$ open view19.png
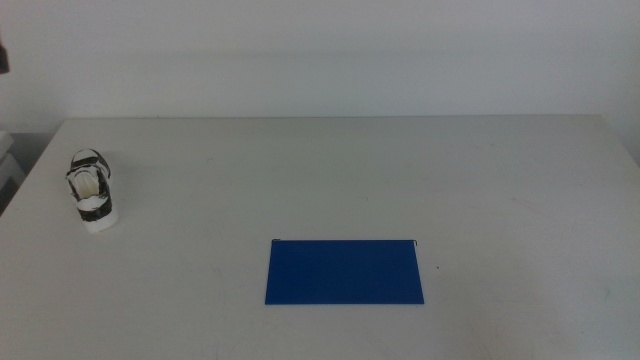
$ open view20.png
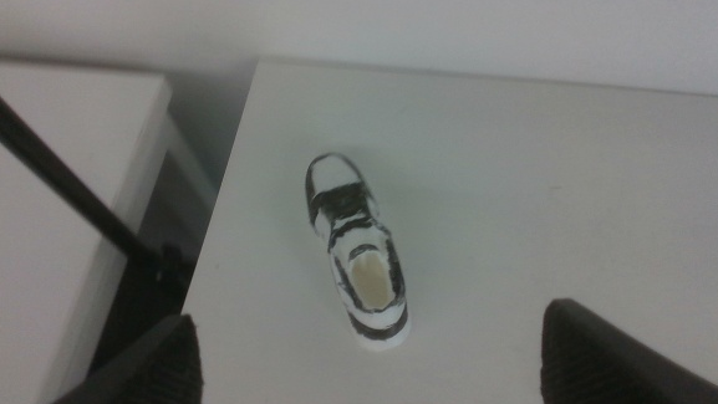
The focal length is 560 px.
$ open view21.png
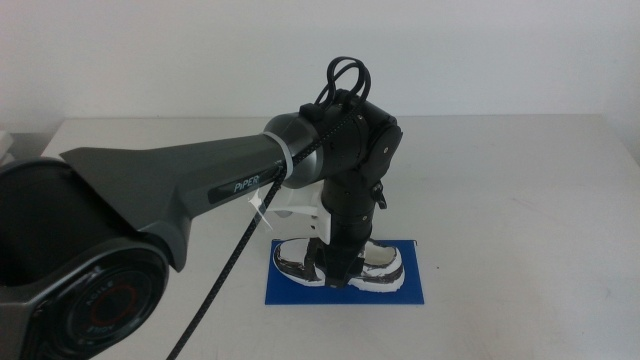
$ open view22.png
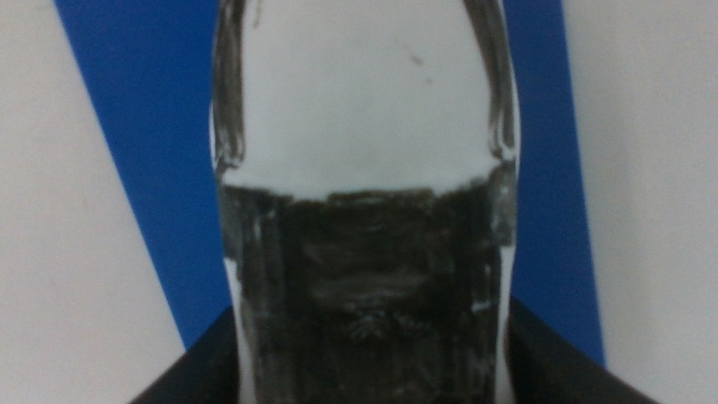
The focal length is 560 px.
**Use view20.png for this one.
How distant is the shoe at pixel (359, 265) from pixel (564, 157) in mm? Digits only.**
236

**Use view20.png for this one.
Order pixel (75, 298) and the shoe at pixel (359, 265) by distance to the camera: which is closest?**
shoe at pixel (359, 265)

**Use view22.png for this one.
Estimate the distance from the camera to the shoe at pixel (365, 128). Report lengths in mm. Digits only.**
80

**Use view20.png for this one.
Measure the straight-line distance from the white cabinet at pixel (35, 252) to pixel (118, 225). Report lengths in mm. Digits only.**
86

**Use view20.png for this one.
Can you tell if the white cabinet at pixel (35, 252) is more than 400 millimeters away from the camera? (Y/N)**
Y

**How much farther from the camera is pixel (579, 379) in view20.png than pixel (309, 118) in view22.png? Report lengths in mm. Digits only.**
22

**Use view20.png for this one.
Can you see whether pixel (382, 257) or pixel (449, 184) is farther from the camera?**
pixel (449, 184)

